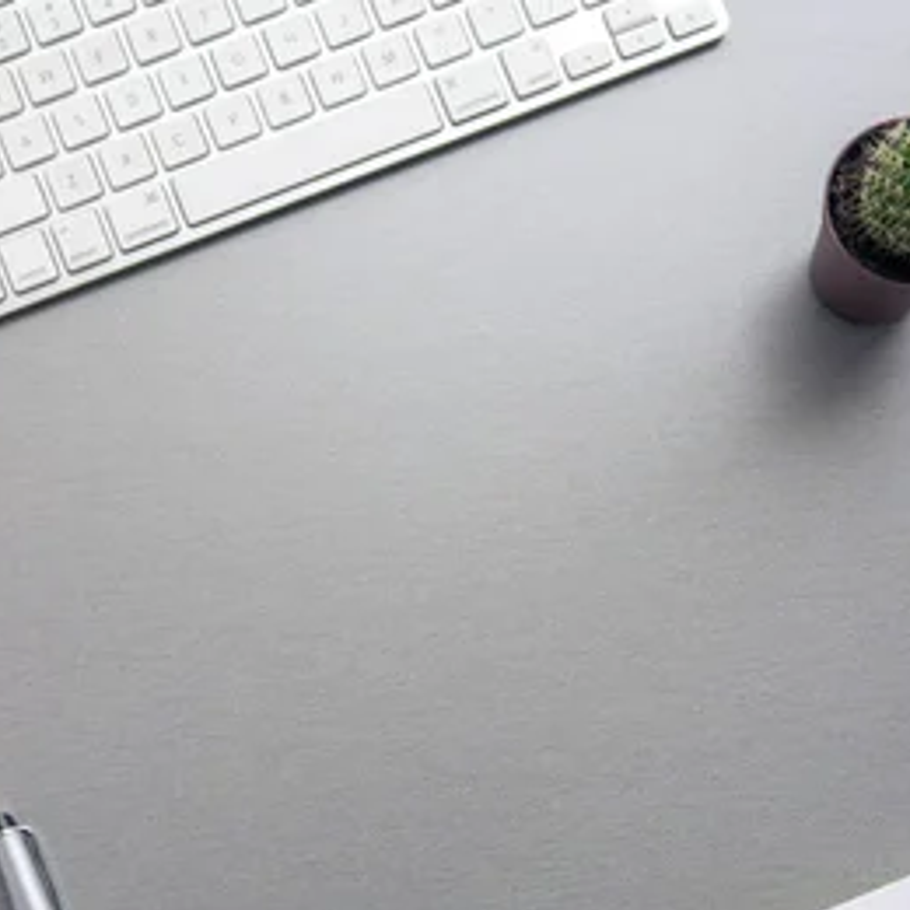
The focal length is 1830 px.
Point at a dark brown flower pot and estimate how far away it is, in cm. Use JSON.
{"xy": [869, 271], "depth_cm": 54.4}
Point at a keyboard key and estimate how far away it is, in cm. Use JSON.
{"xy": [306, 155], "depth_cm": 57.9}
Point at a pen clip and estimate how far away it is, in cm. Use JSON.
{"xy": [54, 894], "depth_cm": 54.9}
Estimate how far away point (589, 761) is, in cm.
55.7
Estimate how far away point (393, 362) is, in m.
0.58
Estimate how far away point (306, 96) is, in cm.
58.1
